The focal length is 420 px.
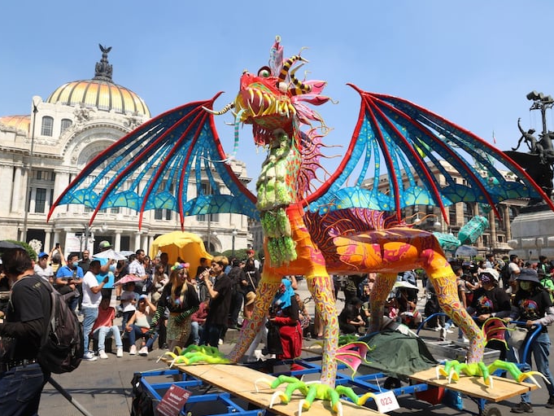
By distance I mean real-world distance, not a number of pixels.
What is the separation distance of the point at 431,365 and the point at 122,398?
3.56m

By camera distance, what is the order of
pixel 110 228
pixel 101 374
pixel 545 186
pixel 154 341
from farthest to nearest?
pixel 110 228, pixel 545 186, pixel 154 341, pixel 101 374

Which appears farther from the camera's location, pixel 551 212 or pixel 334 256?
pixel 551 212

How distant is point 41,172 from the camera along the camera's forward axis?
135ft

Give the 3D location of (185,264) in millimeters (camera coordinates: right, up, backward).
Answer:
(-1349, -834, -6042)

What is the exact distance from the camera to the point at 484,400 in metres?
4.04

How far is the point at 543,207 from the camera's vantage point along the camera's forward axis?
14.9 m

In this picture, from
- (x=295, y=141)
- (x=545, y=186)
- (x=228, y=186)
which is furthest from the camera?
(x=545, y=186)

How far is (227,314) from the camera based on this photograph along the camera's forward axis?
665 centimetres

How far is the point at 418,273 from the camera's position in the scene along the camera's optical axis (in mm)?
22995

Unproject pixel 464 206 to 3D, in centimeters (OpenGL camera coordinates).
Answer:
(2440, 21, -5516)

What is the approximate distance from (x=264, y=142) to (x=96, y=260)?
5181 millimetres

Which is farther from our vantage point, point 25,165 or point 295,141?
point 25,165

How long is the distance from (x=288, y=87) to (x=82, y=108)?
49.6m

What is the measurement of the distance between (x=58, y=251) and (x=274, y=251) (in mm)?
9333

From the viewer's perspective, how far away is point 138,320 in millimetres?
7931

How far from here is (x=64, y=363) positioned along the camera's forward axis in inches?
118

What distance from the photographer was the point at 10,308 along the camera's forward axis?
276 centimetres

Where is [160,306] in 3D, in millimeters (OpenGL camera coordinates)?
(-1780, -1504, -6285)

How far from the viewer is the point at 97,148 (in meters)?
41.0

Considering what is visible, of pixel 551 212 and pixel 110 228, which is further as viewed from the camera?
pixel 110 228

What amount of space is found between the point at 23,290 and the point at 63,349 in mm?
501

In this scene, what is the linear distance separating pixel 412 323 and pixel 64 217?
36384mm
